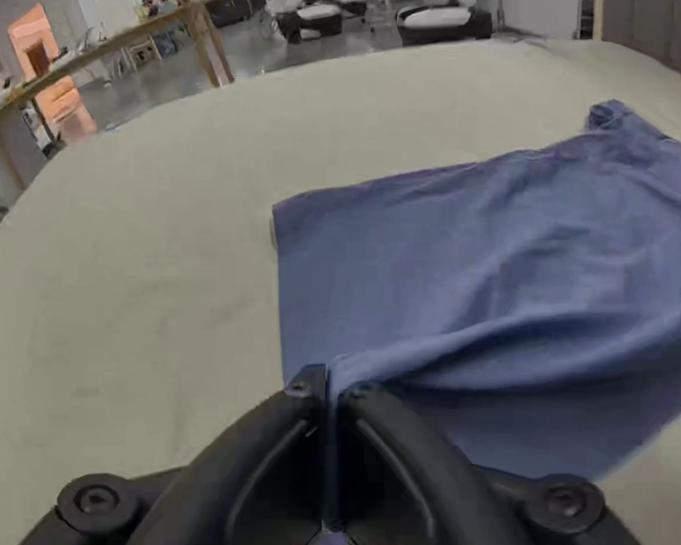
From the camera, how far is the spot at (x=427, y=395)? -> It's about 7.0 in away.
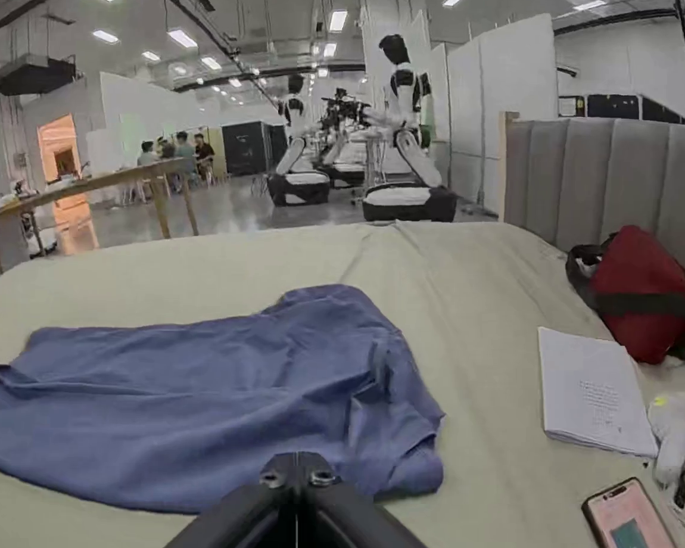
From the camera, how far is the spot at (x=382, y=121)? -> It's about 88.1 in away.
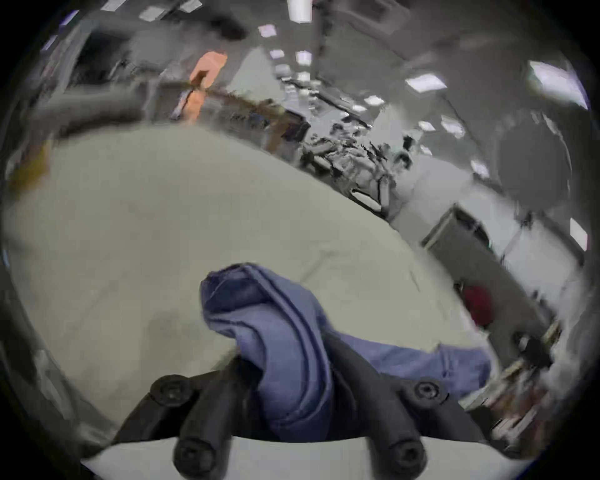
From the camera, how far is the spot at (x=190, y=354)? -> It's about 5.4 in away.
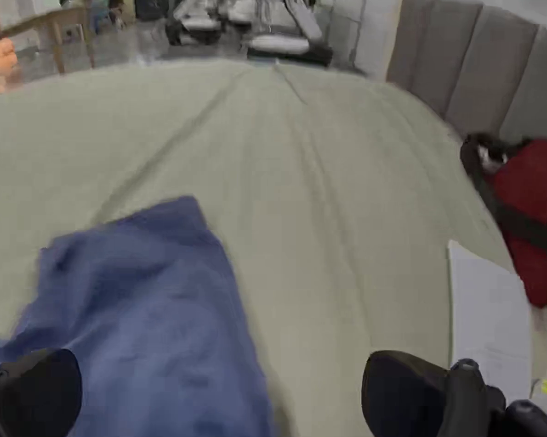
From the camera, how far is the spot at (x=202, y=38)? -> It's about 107.3 in away.
